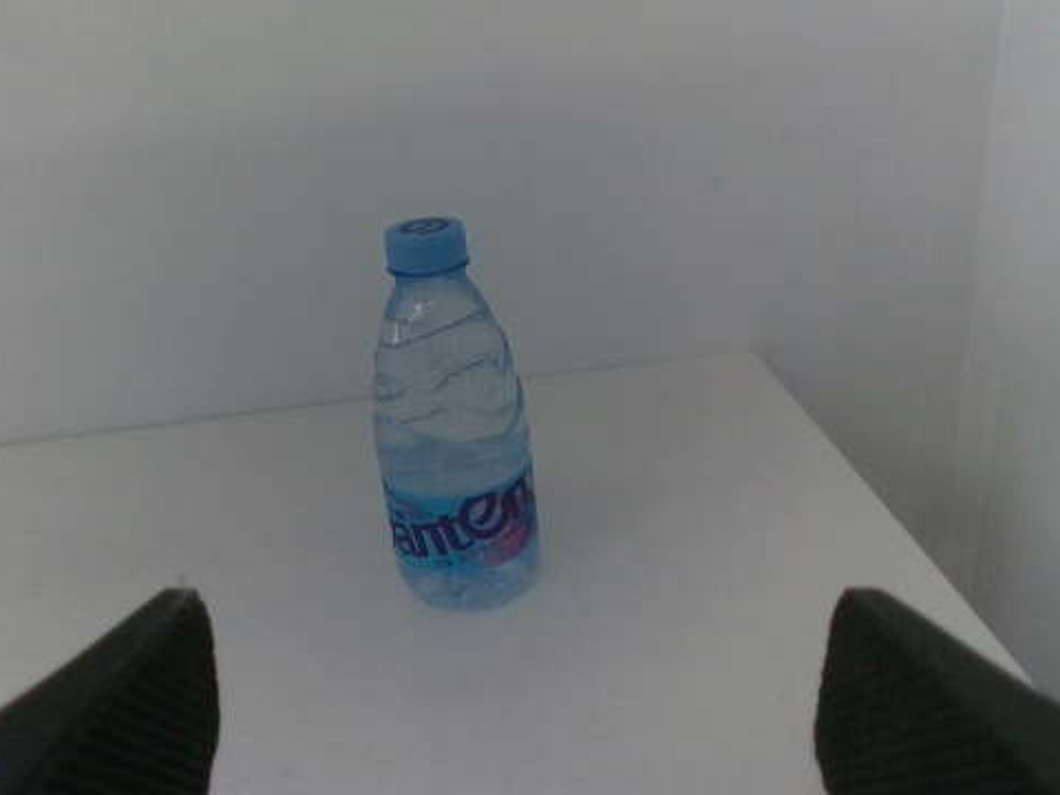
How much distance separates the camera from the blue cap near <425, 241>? ~375 mm.
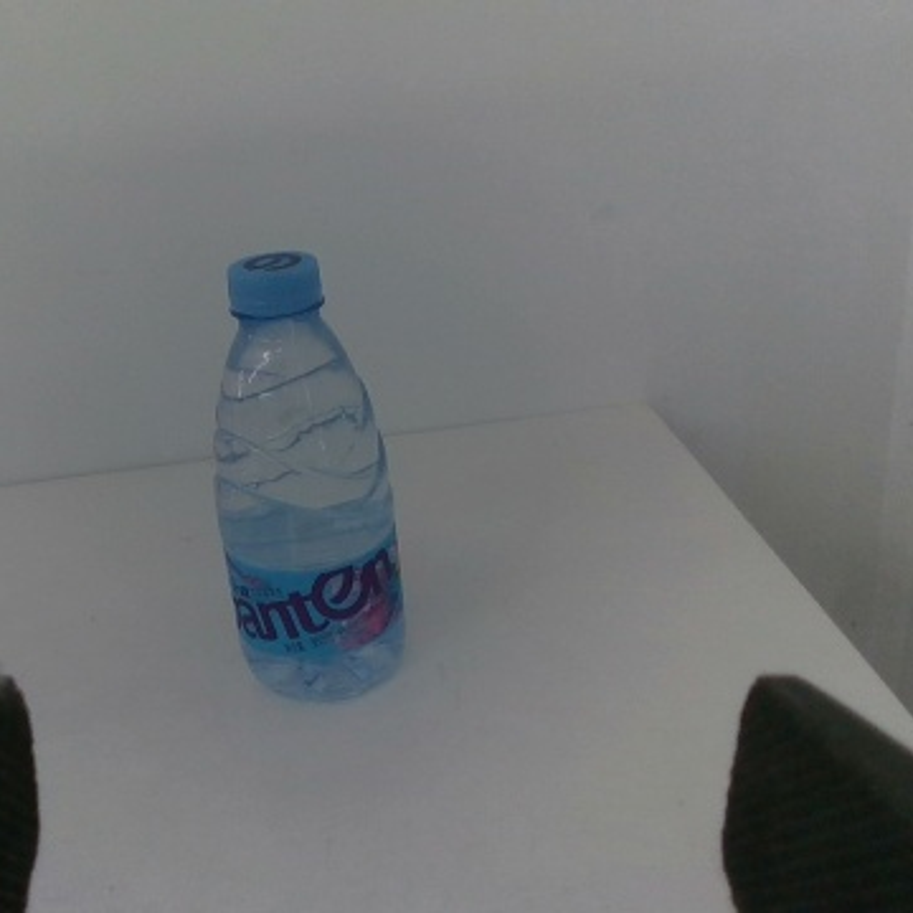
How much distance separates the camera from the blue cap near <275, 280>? ~375 mm.
